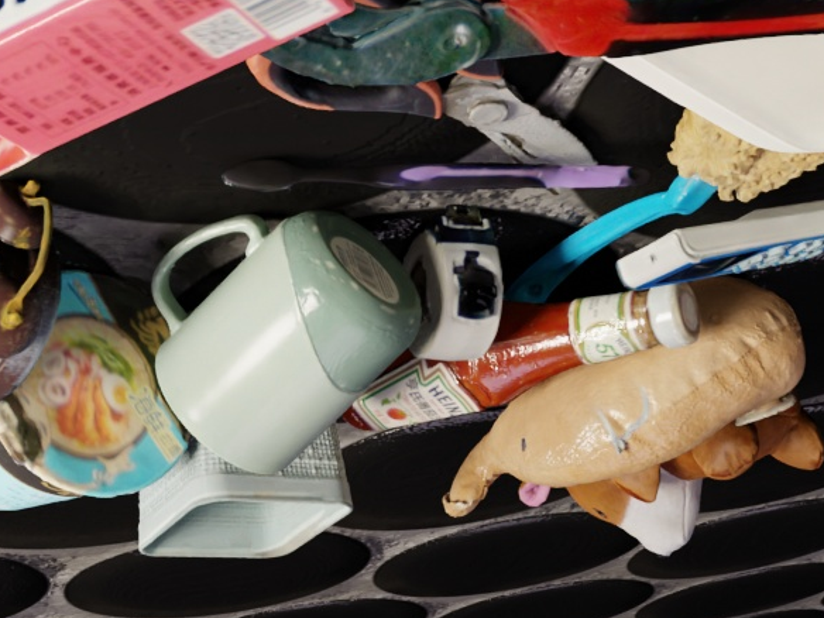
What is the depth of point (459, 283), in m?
0.620
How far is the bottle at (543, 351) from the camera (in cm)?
68.1
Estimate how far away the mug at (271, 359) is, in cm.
60.7
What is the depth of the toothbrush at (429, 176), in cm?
56.9
